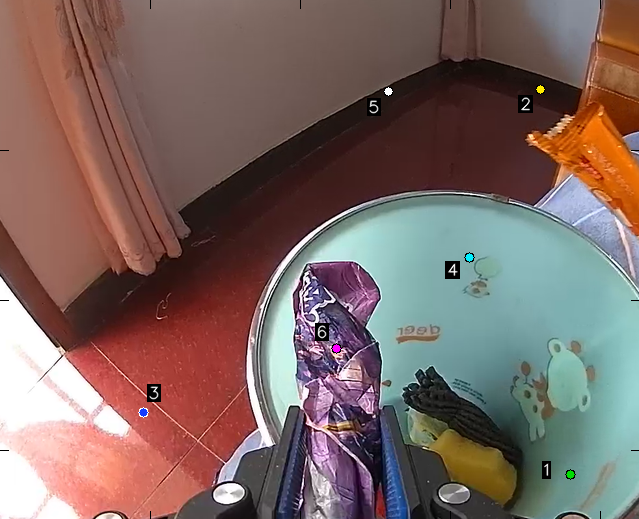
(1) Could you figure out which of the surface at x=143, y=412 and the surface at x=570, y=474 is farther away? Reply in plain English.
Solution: Of the surface at x=143, y=412 and the surface at x=570, y=474, the more remote from the camera is the surface at x=143, y=412.
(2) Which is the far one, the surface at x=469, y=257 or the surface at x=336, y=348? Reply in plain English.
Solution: For the surface at x=469, y=257 versus the surface at x=336, y=348, the deeper object is the surface at x=469, y=257.
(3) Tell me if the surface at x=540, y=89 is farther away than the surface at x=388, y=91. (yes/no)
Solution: yes
